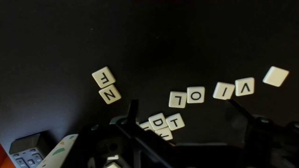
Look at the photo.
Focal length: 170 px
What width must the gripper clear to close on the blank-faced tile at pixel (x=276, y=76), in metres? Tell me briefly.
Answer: In reality, the blank-faced tile at pixel (x=276, y=76) is 0.02 m wide.
